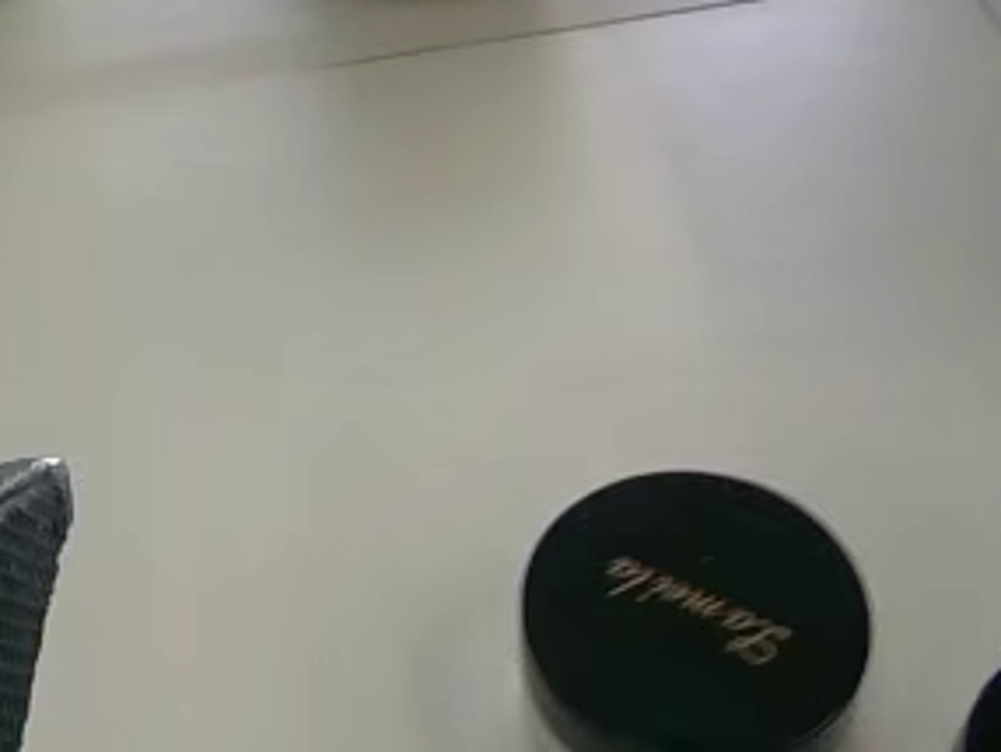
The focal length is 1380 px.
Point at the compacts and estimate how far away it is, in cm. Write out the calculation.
Pixel: (691, 627)
Edges: (523, 638), (869, 638)
Size in the image = 869 - 523 = 346 px
Actual size ≈ 5.0 cm
Depth = focal length · actual size / size in the image = 1380 · 5.0 / 346 = 19.9 cm
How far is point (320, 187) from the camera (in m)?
0.321
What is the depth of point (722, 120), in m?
0.327
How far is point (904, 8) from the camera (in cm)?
35.4
